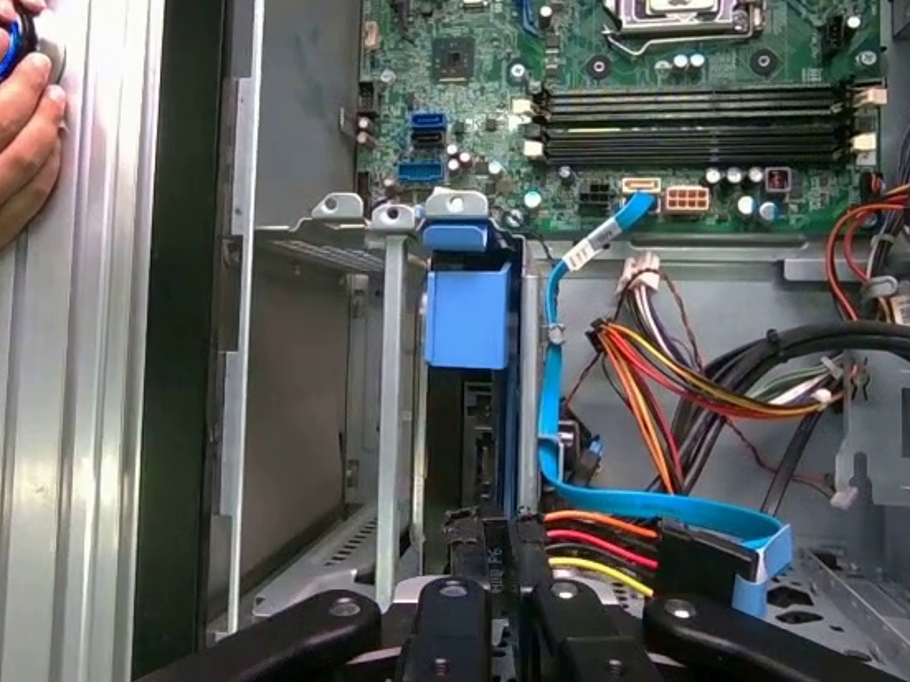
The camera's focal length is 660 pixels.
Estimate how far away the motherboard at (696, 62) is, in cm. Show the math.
True size: about 24.7 cm
Edge pixels: (362, 62), (882, 62)
Size in pixels = 882 - 362 = 520 px
Depth = focal length * true size / size in pixels = 660 * 24.7 / 520 = 31.4 cm
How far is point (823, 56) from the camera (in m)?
0.299
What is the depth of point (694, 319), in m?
0.313
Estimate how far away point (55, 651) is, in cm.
37.4
